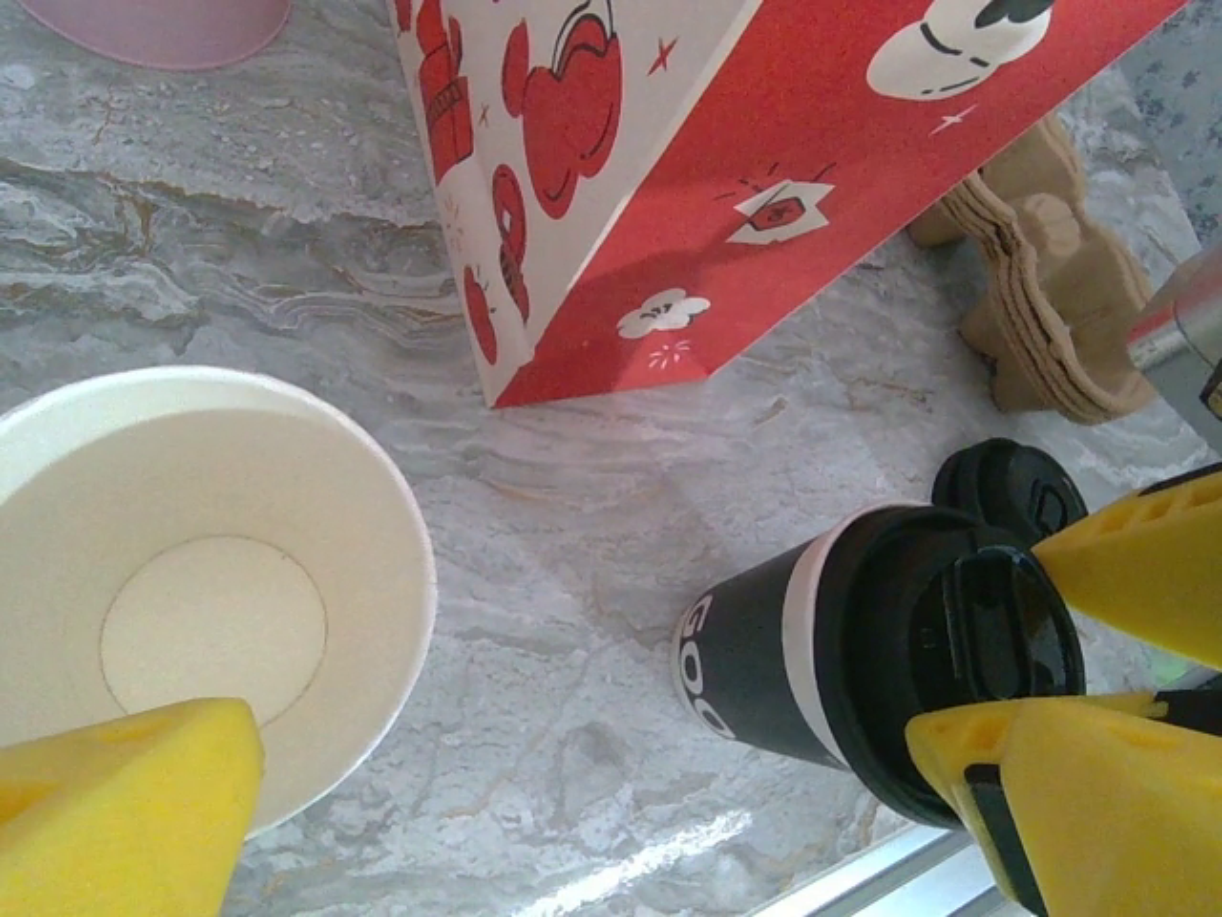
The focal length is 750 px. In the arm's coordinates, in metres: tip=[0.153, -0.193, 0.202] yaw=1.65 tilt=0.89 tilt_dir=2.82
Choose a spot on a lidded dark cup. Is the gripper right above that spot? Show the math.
Lidded dark cup: pixel (841, 650)
Where the gripper would land: (394, 735)
Offset right in the image ≈ 0.095 m
Offset up in the image ≈ 0.021 m
Image right, in the arm's axes = (cos(yaw), sin(yaw)) = (cos(1.65), sin(1.65)) = (-0.079, 0.997)
Image up, in the arm's axes = (-sin(yaw), cos(yaw)) = (-0.997, -0.079)
Move = offset right × image right + offset up × image up = 0.095 × (-0.079, 0.997) + 0.021 × (-0.997, -0.079) = (-0.028, 0.093) m
New position = tip + move = (0.153, -0.193) + (-0.028, 0.093) = (0.125, -0.100) m
Distance to move = √((-0.028)² + 0.093²) = 0.097 m
Lined up (within 0.02 m)? 0.097 ≥ 0.02, so no
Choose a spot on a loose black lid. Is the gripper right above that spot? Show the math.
Loose black lid: pixel (1011, 493)
Where the gripper would land: (394, 735)
Offset right in the image ≈ 0.274 m
Offset up in the image ≈ 0.109 m
Image right, in the arm's axes = (cos(yaw), sin(yaw)) = (cos(1.65), sin(1.65)) = (-0.079, 0.997)
Image up, in the arm's axes = (-sin(yaw), cos(yaw)) = (-0.997, -0.079)
Move = offset right × image right + offset up × image up = 0.274 × (-0.079, 0.997) + 0.109 × (-0.997, -0.079) = (-0.130, 0.265) m
New position = tip + move = (0.153, -0.193) + (-0.130, 0.265) = (0.023, 0.072) m
Distance to move = √((-0.130)² + 0.265²) = 0.295 m
Lined up (within 0.02 m)? 0.295 ≥ 0.02, so no
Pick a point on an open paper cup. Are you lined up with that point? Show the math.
Open paper cup: pixel (193, 595)
Where the gripper would land: (394, 735)
Offset right in the image ≈ -0.067 m
Offset up in the image ≈ 0.039 m
Image right, in the arm's axes = (cos(yaw), sin(yaw)) = (cos(1.65), sin(1.65)) = (-0.079, 0.997)
Image up, in the arm's axes = (-sin(yaw), cos(yaw)) = (-0.997, -0.079)
Move = offset right × image right + offset up × image up = -0.067 × (-0.079, 0.997) + 0.039 × (-0.997, -0.079) = (-0.034, -0.070) m
New position = tip + move = (0.153, -0.193) + (-0.034, -0.070) = (0.119, -0.263) m
Distance to move = √((-0.034)² + (-0.070)²) = 0.078 m
Lined up (within 0.02 m)? 0.078 ≥ 0.02, so no
